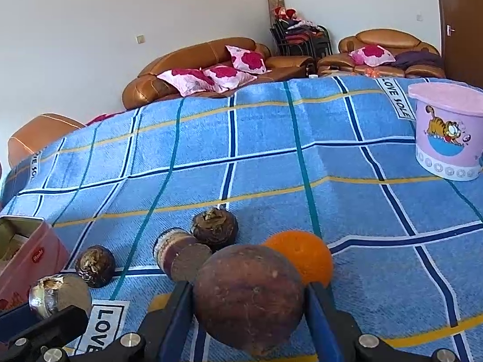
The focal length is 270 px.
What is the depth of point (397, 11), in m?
2.480
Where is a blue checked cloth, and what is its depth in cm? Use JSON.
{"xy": [422, 244], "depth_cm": 17.0}
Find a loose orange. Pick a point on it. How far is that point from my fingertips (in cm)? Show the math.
Where the fingertips would meet: pixel (249, 291), depth ≈ 12.9 cm
Loose orange: pixel (302, 257), depth ≈ 14.9 cm
Ahead = object depth - fingertip depth = 14.9 - 12.9 = 2.0 cm
Right of the fingertips ≈ 3.0 cm
Down from the fingertips ≈ -1.4 cm
Total distance = √(ahead² + right² + down²) = √(2.0² + 3.0² + (-1.4)²) = 3.9 cm
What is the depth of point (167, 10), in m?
2.217
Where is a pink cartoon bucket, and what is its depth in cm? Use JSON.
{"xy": [453, 128], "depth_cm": 19.0}
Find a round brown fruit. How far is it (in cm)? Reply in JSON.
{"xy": [249, 297], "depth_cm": 9.9}
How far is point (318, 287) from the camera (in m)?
0.109
